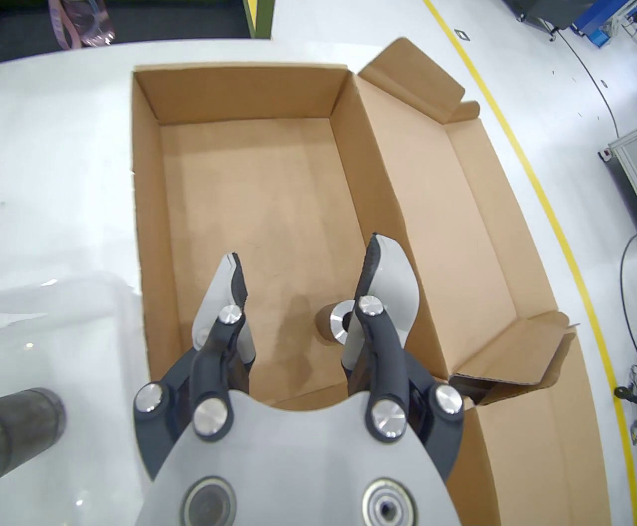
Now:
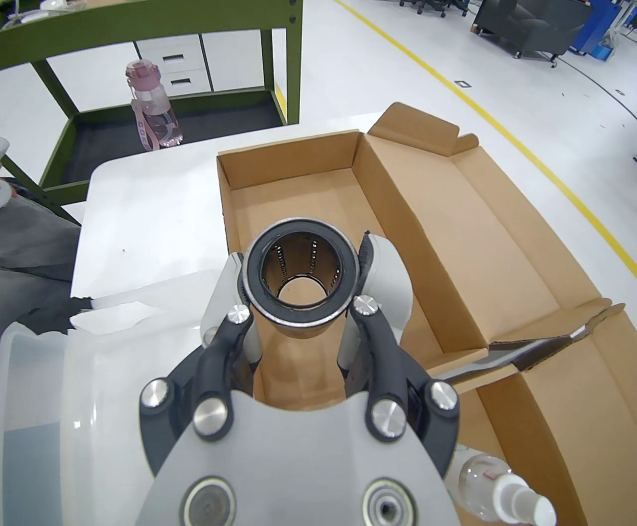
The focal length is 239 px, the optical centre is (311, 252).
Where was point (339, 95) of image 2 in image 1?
[326, 13]
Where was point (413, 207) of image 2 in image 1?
[399, 194]
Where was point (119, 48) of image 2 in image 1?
out of view
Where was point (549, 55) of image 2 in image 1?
[551, 26]
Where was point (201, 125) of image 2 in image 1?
[140, 20]
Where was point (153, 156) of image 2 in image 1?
[52, 62]
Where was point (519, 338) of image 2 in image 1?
[481, 374]
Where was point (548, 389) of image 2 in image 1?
[498, 417]
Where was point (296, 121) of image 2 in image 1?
[268, 36]
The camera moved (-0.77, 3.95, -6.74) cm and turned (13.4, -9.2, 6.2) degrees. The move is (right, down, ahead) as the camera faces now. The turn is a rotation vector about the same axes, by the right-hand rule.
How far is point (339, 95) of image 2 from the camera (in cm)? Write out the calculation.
In image 1: (326, 13)
Lens distortion: too large to triangulate
Estimated depth ≈ 164.0 cm
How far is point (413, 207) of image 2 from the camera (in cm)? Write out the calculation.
In image 1: (399, 194)
Lens distortion: small
Without the rotation = (399, 194) rotated by (-13.4, 9.2, -6.2) degrees = (438, 237)
Shift in y = 237 − 207 = 30 px
Pixels from centre = 237 − 252 = -15 px
Depth = (focal length × move down − pixels from centre × move ahead) ÷ shift = (239 × 3.95 − (-15) × (-6.74)) ÷ 30 = (944.05 − 101.1) ÷ 30 = 842.95 ÷ 30 = 28.1 cm
